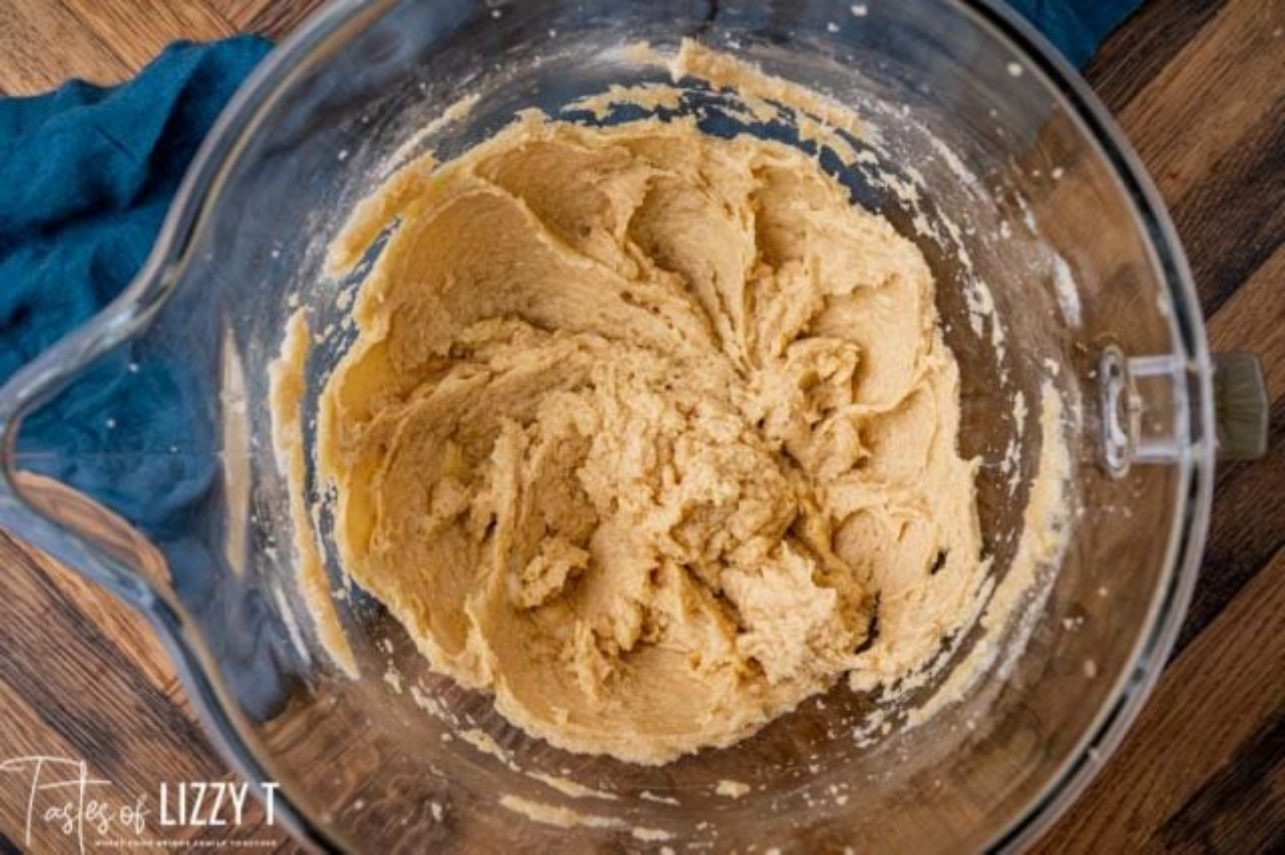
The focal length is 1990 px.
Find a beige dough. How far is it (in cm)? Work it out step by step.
Pixel: (649, 436)
Edges: (360, 231), (938, 641)
Size in the image = sqrt((938 - 360)**2 + (641 - 231)**2) = 709 px
Actual size ~ 18.5 cm
Depth = focal length * actual size / size in the image = 1990 * 18.5 / 709 = 51.9 cm
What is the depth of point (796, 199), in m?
0.52
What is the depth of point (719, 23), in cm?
49.3
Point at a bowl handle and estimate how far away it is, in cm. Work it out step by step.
Pixel: (1239, 406)
Edges: (1235, 354), (1243, 458)
Size in the image = sqrt((1243 - 1235)**2 + (458 - 354)**2) = 104 px
Actual size ~ 2.4 cm
Depth = focal length * actual size / size in the image = 1990 * 2.4 / 104 = 45.9 cm
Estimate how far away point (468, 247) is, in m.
0.52
